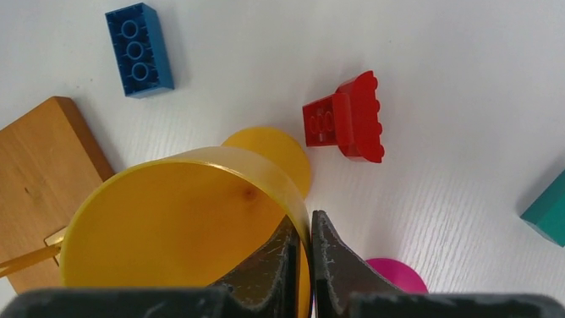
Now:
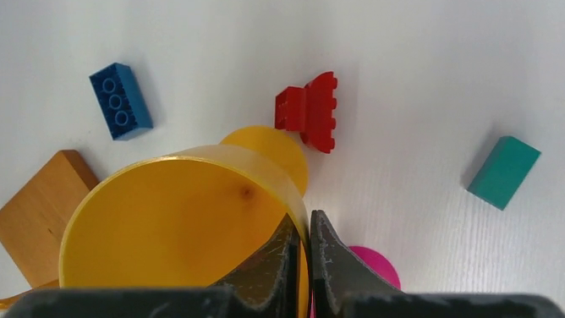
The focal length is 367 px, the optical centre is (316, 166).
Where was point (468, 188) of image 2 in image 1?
[521, 217]
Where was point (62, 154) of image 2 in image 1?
[55, 101]
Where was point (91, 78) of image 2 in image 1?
[108, 16]
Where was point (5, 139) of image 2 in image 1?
out of view
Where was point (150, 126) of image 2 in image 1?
[172, 87]
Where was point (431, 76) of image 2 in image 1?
[506, 90]
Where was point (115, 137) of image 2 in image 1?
[128, 93]
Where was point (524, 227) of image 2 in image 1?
out of view
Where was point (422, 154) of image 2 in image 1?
[479, 172]
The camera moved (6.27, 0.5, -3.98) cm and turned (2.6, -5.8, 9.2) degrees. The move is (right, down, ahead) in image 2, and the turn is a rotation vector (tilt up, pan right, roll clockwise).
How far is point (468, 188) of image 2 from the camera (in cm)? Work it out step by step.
Match in image 1: (521, 217)
Lens distortion: small
Without the rotation = (521, 217) rotated by (-2.6, 5.8, -9.2) degrees = (582, 199)
Disparity in x = 582 - 468 = 114 px
Pixels from centre = 582 - 316 = 266 px
Depth = (focal length · move right - pixels from centre · move ahead) / disparity = (367 · 6.27 - 266 · (-3.98)) / 114 = (2301.09 - (-1058.68)) / 114 = 3359.77 / 114 = 29.5 cm
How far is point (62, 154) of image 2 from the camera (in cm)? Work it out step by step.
Match in image 1: (55, 101)
Lens distortion: small
Without the rotation = (55, 101) rotated by (-2.6, 5.8, -9.2) degrees = (103, 158)
Disparity in x = 103 - 62 = 41 px
Pixels from centre = 103 - 316 = -213 px
Depth = (focal length · move right - pixels from centre · move ahead) / disparity = (367 · 6.27 - (-213) · (-3.98)) / 41 = (2301.09 - 847.74) / 41 = 1453.35 / 41 = 35.4 cm
